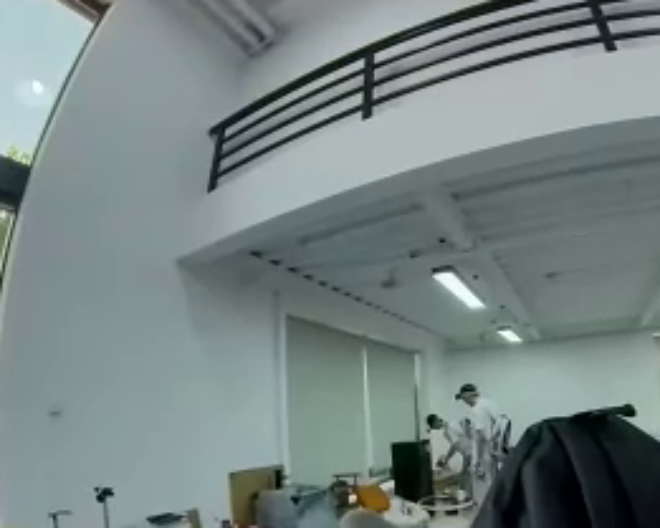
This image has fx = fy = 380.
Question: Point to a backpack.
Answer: 615,493

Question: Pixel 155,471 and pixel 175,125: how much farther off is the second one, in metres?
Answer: roughly 0.76 metres

